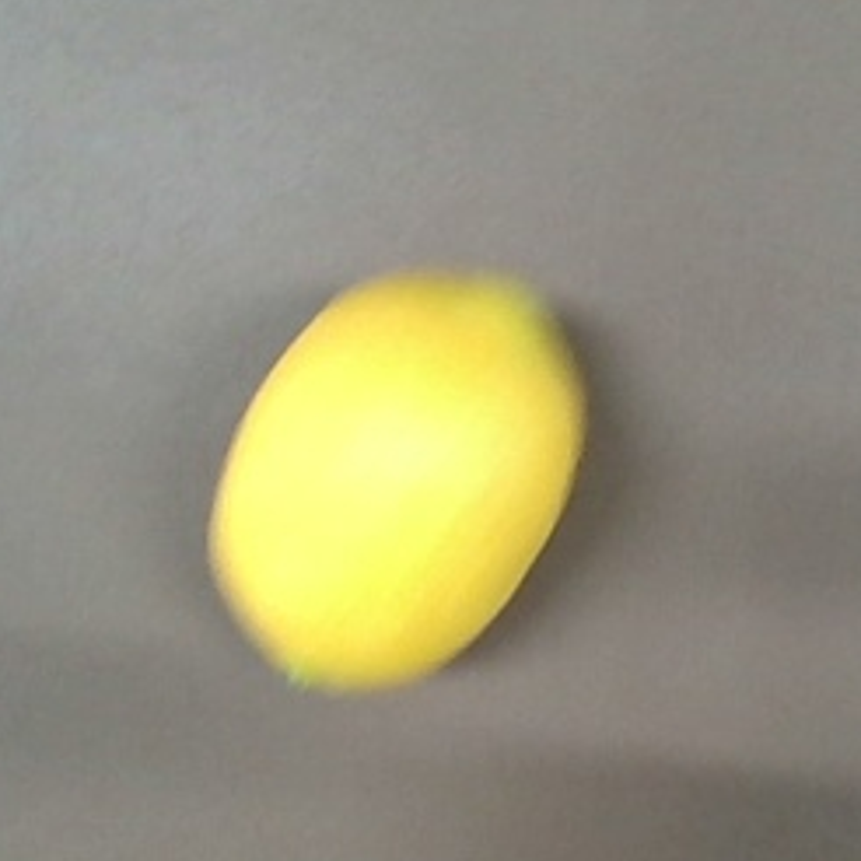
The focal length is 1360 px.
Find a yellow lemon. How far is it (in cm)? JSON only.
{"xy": [407, 453], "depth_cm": 23.5}
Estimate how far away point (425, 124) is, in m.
0.289
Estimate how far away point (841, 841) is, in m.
0.304
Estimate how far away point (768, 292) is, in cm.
29.0
